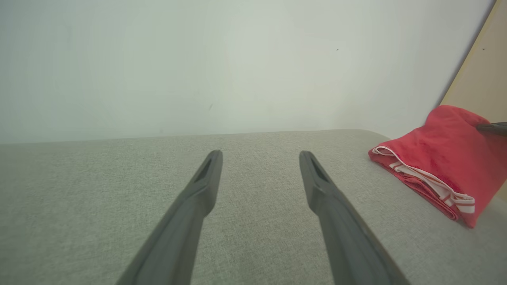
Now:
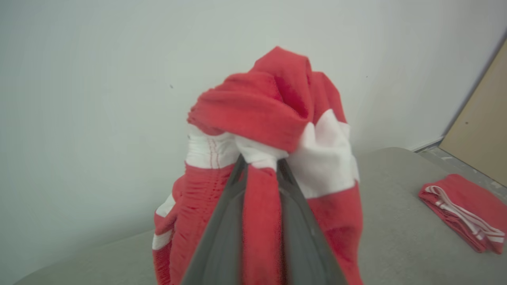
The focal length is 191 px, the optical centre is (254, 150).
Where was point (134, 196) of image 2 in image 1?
[45, 107]
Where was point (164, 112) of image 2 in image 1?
out of view
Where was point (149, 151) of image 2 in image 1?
[77, 47]
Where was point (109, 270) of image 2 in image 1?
out of view
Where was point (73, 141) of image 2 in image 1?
out of view
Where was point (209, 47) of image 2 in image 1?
out of view
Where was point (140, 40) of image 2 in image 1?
out of view
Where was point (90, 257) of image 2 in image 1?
out of view
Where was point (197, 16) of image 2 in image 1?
out of view
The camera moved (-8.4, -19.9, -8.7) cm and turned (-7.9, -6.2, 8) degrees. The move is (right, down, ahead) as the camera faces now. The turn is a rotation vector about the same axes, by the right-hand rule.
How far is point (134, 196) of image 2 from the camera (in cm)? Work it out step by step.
Match in image 1: (45, 107)
Lens distortion: too large to triangulate
Estimated depth ≈ 47.4 cm
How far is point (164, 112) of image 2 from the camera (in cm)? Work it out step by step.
Match in image 1: out of view, so can't triangulate
Estimated depth ≈ 40.4 cm
